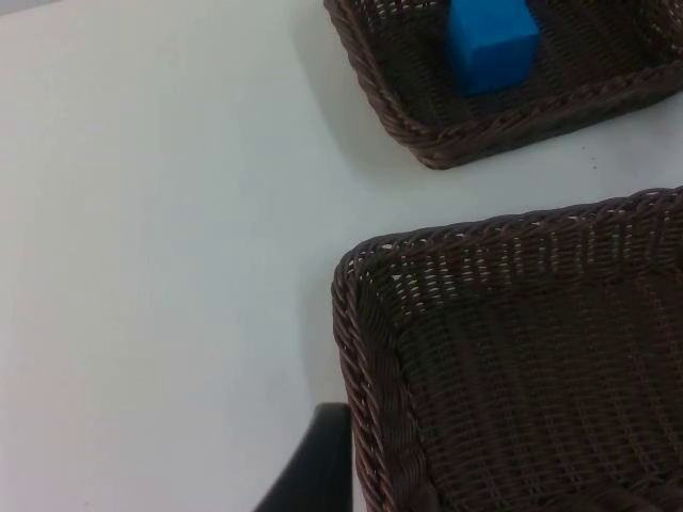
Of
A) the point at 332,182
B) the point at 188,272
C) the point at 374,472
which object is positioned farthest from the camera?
the point at 332,182

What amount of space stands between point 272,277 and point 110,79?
233mm

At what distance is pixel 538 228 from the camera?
1.294 feet

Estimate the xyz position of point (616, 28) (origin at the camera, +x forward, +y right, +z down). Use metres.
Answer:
(0.527, 0.216, -0.191)

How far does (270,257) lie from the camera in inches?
18.12

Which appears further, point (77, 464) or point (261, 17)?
point (261, 17)

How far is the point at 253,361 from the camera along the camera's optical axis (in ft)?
1.40

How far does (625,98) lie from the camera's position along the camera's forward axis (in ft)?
1.46

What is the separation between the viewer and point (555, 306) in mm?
423

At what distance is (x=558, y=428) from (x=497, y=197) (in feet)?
0.56

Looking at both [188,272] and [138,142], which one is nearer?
[188,272]

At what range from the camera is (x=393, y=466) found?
1.111 feet

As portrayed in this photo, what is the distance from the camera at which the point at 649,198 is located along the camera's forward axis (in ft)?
1.31

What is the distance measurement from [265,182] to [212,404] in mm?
170

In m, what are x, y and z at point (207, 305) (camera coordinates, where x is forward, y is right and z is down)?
(0.445, -0.094, 0.025)

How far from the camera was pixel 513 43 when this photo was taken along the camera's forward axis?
1.501 ft

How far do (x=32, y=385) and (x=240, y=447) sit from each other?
0.14 meters

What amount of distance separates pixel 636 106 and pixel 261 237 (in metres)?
0.30

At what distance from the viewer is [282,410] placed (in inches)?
16.14

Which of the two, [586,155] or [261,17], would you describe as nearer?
[586,155]

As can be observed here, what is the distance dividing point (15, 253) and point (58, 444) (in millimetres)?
146

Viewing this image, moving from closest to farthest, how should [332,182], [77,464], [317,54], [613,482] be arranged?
[613,482] → [77,464] → [332,182] → [317,54]

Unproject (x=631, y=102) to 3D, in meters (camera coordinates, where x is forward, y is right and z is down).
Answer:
(0.478, 0.207, -0.120)
